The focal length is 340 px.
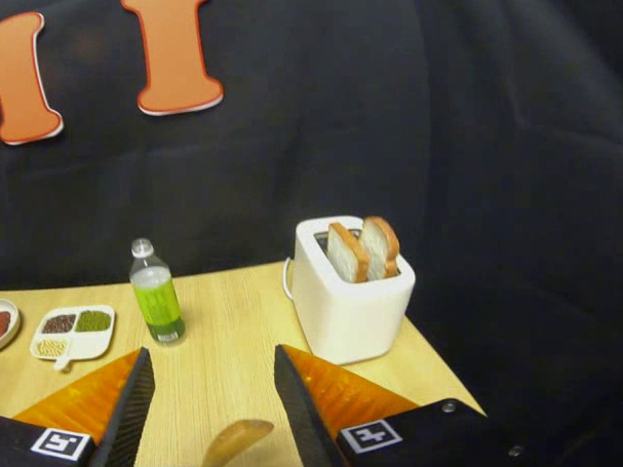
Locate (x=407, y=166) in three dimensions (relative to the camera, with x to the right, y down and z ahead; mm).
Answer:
(230, -163, 724)

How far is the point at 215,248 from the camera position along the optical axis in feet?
2.156

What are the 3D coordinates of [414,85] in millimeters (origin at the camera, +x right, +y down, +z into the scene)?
(251, -347, 635)

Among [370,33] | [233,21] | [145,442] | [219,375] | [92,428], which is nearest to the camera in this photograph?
[92,428]

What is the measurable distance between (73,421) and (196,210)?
0.568 m

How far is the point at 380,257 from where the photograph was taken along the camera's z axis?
1.283 feet

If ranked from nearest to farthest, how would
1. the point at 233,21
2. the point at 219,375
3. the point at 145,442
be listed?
the point at 145,442 → the point at 219,375 → the point at 233,21

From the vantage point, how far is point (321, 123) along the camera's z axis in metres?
0.608

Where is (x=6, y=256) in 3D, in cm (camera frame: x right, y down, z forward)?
(-65.3, 7.8, 49.1)

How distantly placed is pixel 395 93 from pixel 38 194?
2.536 ft

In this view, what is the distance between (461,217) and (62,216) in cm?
84.6

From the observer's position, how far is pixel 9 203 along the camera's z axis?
44.5 centimetres

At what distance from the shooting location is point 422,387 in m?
0.381

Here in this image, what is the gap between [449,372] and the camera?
399mm

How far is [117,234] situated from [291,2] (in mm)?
629

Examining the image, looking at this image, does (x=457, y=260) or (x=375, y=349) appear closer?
(x=375, y=349)

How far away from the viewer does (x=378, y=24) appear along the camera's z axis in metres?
0.549

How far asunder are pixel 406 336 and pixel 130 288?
515mm

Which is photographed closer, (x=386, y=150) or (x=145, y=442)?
(x=145, y=442)

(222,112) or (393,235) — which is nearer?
(393,235)

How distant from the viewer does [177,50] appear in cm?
44.7

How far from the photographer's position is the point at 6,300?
437 millimetres

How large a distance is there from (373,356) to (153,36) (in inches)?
26.27
